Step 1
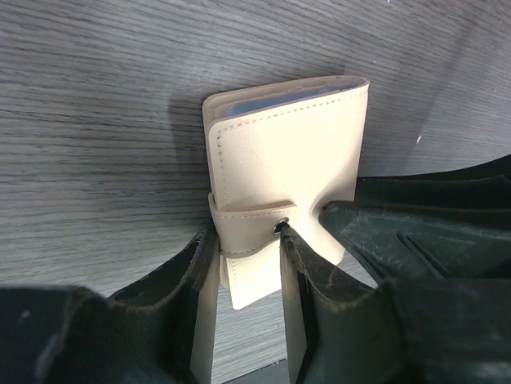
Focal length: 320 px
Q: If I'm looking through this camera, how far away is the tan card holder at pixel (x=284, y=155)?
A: approx. 12.9 centimeters
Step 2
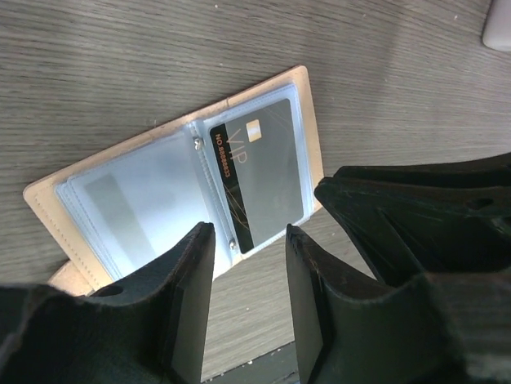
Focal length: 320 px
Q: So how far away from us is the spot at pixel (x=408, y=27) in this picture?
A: approx. 23.1 centimeters
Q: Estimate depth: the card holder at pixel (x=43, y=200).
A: approx. 13.6 centimeters
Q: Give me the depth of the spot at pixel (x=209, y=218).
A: approx. 18.3 centimeters
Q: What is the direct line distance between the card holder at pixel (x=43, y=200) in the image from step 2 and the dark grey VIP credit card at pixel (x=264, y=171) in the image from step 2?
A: approx. 11.3 centimeters
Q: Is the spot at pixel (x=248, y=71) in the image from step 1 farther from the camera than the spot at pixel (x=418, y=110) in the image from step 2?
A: no
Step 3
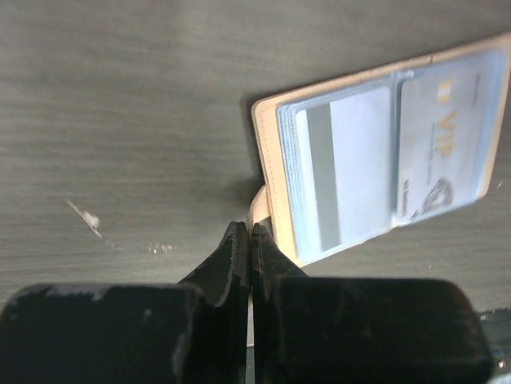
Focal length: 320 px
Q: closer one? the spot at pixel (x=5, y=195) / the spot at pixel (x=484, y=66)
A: the spot at pixel (x=5, y=195)
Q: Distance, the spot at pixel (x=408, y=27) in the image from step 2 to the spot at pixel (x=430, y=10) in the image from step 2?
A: approx. 2.7 centimeters
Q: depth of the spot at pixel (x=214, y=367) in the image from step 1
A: approx. 21.1 centimeters
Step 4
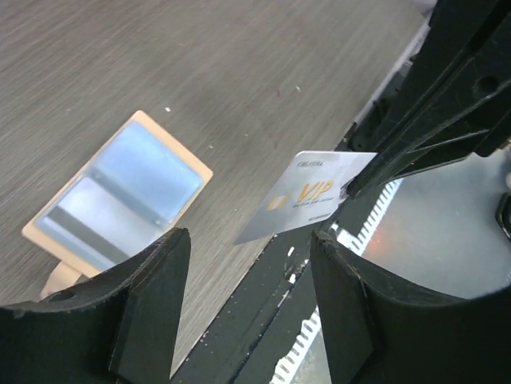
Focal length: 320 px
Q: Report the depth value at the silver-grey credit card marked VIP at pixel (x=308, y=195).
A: approx. 15.2 centimeters
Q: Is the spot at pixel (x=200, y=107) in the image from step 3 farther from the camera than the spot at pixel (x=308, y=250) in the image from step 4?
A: no
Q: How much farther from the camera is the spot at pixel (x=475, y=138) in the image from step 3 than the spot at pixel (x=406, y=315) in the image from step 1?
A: 16.0 centimeters
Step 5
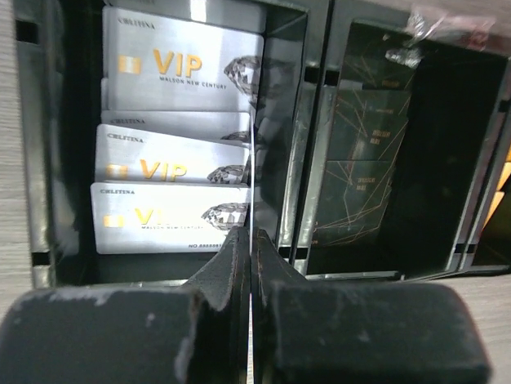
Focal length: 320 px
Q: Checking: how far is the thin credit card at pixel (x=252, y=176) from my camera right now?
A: approx. 19.7 centimeters
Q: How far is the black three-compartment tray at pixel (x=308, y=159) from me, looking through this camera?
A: approx. 15.7 centimeters
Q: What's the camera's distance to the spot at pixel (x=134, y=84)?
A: approx. 17.6 centimeters
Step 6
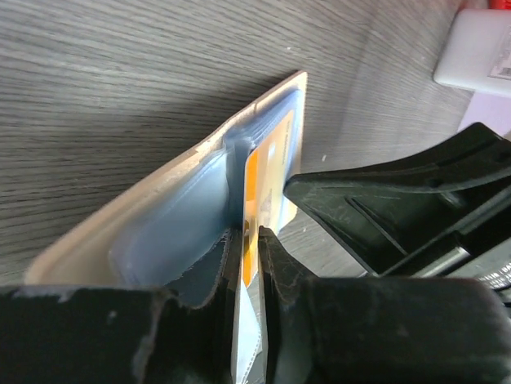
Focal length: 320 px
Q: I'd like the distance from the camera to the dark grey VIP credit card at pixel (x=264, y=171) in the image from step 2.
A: approx. 19.4 centimeters
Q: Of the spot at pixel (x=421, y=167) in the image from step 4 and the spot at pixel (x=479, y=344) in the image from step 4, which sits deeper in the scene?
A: the spot at pixel (x=421, y=167) in the image from step 4
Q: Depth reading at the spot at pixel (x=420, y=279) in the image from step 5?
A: approx. 23.1 centimeters
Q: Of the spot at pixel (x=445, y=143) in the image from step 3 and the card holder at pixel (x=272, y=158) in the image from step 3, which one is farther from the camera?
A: the spot at pixel (x=445, y=143) in the image from step 3
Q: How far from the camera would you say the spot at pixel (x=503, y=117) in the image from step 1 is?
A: approx. 26.0 centimeters
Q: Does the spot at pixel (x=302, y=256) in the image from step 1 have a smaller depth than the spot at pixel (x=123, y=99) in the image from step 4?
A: yes
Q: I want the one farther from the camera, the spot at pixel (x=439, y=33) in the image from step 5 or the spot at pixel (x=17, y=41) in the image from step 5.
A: the spot at pixel (x=439, y=33) in the image from step 5
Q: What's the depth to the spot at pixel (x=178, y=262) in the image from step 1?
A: approx. 9.8 centimeters
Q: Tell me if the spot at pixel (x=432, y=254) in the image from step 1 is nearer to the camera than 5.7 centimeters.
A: no
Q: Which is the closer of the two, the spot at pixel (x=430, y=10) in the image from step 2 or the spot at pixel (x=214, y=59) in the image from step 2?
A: the spot at pixel (x=214, y=59) in the image from step 2
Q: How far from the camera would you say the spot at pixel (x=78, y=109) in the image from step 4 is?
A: approx. 31.0 centimeters
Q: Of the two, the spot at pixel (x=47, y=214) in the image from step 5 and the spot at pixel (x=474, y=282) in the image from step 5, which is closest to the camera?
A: the spot at pixel (x=47, y=214) in the image from step 5
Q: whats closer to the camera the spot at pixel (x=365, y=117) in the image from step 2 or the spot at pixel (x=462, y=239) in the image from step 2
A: the spot at pixel (x=462, y=239) in the image from step 2
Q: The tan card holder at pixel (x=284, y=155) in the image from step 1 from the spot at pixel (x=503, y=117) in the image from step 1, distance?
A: approx. 23.6 centimeters
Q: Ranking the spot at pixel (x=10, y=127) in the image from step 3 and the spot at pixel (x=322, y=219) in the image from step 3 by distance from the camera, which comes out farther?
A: the spot at pixel (x=322, y=219) in the image from step 3
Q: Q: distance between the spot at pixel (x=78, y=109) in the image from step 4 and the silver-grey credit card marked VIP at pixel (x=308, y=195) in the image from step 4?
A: approx. 26.6 centimeters
